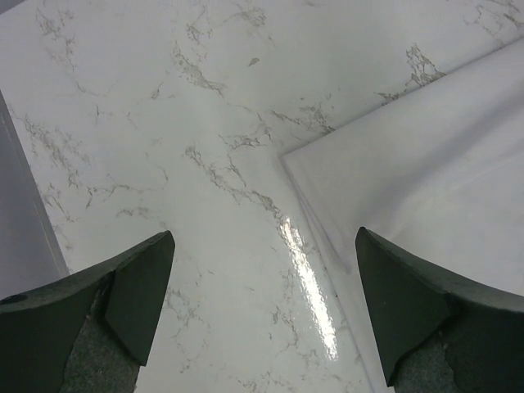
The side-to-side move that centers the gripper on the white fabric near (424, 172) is fifteen centimetres to the right.
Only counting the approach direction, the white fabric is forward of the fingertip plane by thirteen centimetres.
